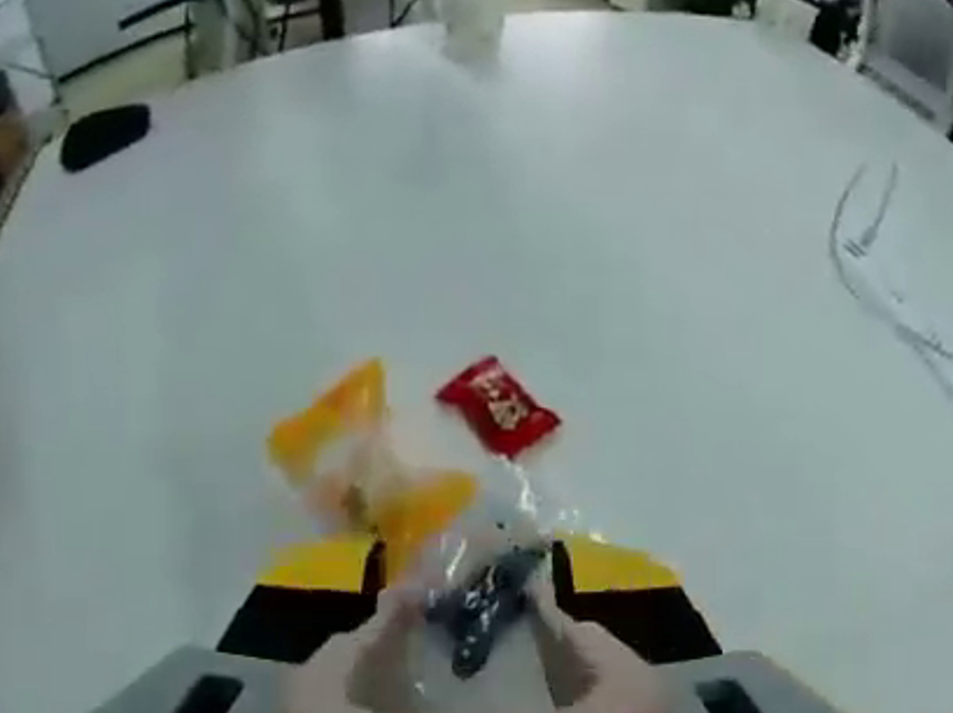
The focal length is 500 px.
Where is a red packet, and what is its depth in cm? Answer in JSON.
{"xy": [497, 404], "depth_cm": 17.7}
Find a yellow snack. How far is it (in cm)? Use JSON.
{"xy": [357, 448], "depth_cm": 15.5}
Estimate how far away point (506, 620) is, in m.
0.135
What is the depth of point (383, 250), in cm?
25.0
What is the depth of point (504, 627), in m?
0.134
